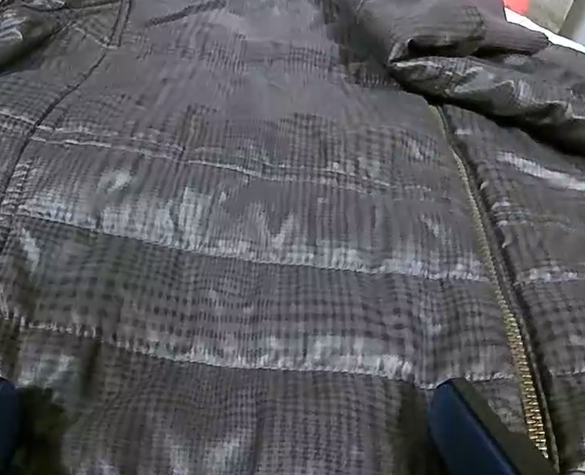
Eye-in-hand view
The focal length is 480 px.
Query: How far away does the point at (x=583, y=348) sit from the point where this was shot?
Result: Roughly 12.4 centimeters.
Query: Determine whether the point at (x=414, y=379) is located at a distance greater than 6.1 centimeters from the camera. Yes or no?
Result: Yes.
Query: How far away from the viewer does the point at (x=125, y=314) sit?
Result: Roughly 11.2 centimeters.
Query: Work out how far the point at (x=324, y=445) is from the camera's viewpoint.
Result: Roughly 9.5 centimeters.
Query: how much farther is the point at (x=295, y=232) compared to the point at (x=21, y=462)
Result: Roughly 5.9 centimeters.
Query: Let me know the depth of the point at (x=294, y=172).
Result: Roughly 15.8 centimeters.
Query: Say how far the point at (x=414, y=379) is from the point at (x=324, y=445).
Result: Roughly 2.9 centimeters.
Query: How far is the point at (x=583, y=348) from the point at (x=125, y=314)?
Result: Roughly 13.1 centimeters.
